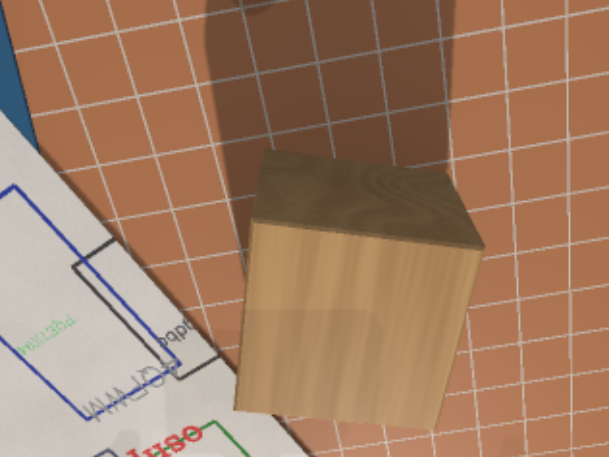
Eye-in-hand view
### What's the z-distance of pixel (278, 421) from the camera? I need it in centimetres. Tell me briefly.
Looks like 20.2 centimeters.

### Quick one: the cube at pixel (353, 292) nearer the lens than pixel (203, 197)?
yes

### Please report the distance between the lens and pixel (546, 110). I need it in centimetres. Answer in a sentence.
Pixel (546, 110) sits about 16.6 centimeters away.

